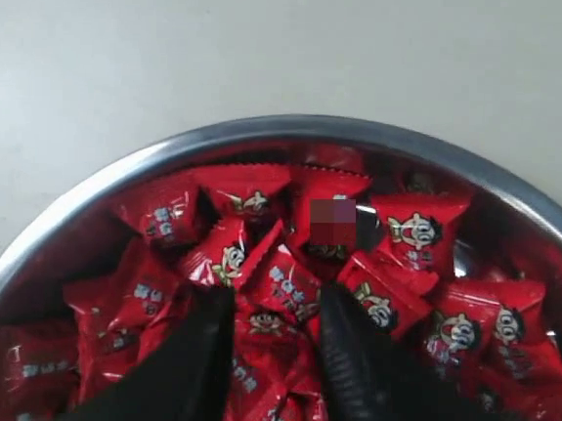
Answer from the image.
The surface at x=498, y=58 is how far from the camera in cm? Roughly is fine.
Around 18 centimetres
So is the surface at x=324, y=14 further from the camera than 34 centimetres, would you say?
No
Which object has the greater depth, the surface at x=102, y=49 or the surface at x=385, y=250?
The surface at x=102, y=49
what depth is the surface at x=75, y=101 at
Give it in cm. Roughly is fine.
Around 19 centimetres
